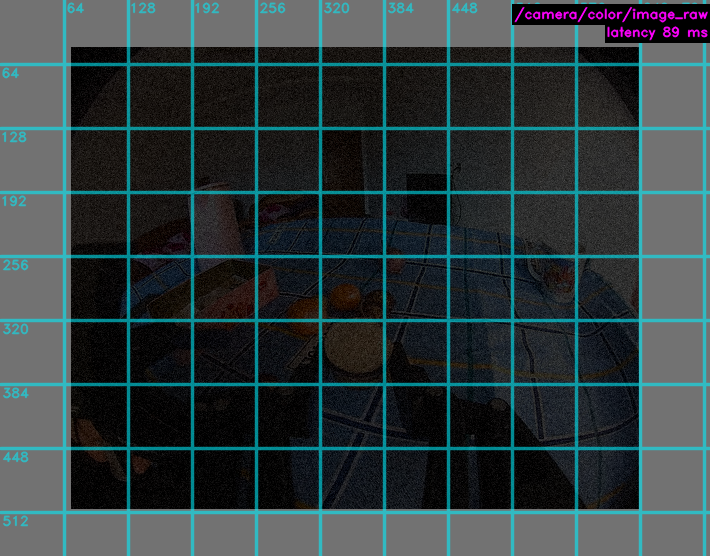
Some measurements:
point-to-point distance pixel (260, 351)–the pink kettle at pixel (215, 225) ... 39 cm
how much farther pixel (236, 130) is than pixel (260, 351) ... 275 cm
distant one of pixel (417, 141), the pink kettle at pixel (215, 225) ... pixel (417, 141)
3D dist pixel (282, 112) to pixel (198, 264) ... 447 cm
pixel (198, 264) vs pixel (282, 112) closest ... pixel (198, 264)
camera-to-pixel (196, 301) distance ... 32 cm
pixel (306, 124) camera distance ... 331 cm
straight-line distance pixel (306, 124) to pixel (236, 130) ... 144 cm
